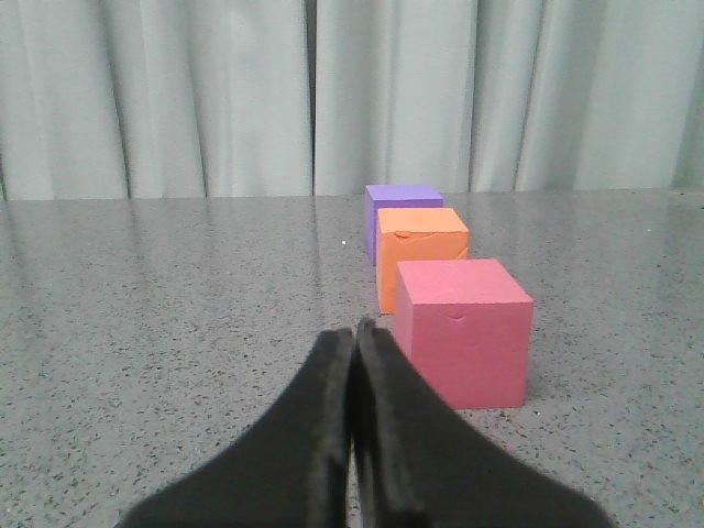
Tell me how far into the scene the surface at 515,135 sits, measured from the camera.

~72.4 centimeters

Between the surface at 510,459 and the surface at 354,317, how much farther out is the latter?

~30.8 centimeters

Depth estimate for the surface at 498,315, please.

~26.1 centimeters

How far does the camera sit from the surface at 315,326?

~36.6 centimeters

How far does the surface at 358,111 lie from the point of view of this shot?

~70.0 centimeters

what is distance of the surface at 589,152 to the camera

~74.0 centimeters

